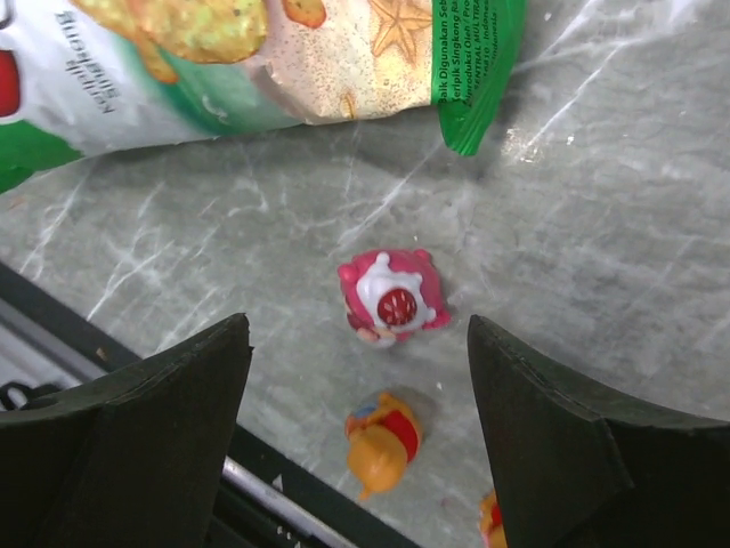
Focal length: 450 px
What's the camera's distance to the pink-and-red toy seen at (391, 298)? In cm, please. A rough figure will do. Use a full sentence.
The estimated depth of the pink-and-red toy seen at (391, 298) from the camera is 15 cm.
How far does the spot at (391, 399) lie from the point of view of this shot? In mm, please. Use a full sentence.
From the lens, the spot at (391, 399) is about 215 mm away.
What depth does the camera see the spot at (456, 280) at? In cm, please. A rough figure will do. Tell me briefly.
The spot at (456, 280) is at a depth of 20 cm.
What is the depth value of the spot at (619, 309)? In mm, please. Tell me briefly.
The spot at (619, 309) is at a depth of 185 mm.
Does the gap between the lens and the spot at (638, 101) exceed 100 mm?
Yes
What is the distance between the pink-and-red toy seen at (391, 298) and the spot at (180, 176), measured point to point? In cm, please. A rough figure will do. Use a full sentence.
The spot at (180, 176) lies at a distance from the pink-and-red toy seen at (391, 298) of about 16 cm.
